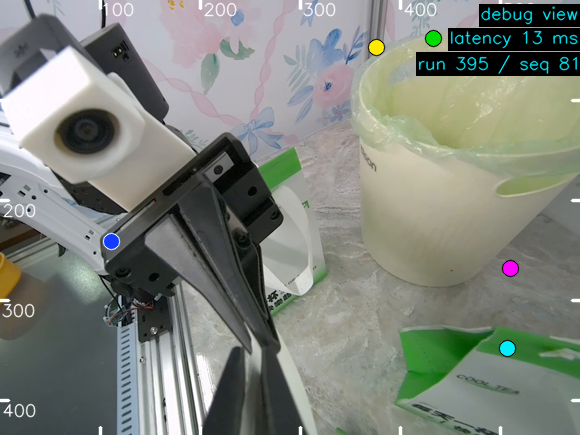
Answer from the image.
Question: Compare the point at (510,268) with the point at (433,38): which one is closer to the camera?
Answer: the point at (433,38)

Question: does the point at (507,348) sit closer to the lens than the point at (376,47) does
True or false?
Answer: true

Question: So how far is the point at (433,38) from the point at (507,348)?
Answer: 16.0 inches

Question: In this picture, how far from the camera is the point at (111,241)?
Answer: 5.4 inches

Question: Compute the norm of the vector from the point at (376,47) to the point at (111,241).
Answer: 32.9 inches

